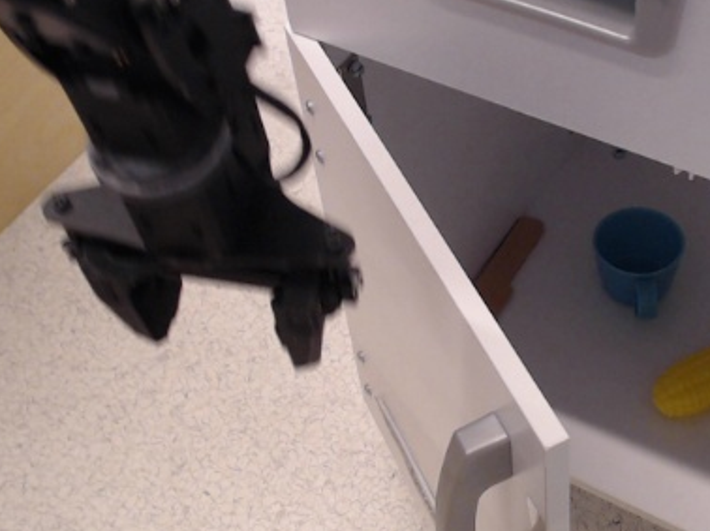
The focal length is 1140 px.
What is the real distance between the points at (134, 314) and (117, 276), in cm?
2.5
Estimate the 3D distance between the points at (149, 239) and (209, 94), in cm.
7.3
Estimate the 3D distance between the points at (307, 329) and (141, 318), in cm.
6.4
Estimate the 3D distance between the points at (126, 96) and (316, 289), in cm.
9.8
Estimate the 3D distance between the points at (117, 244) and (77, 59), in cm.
9.5
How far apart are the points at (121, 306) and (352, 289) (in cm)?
8.5
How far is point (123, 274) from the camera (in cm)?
37.6
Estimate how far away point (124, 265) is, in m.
0.377
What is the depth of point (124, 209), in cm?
36.8
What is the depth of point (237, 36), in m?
0.311
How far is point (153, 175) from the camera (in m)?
0.319
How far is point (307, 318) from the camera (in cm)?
37.2
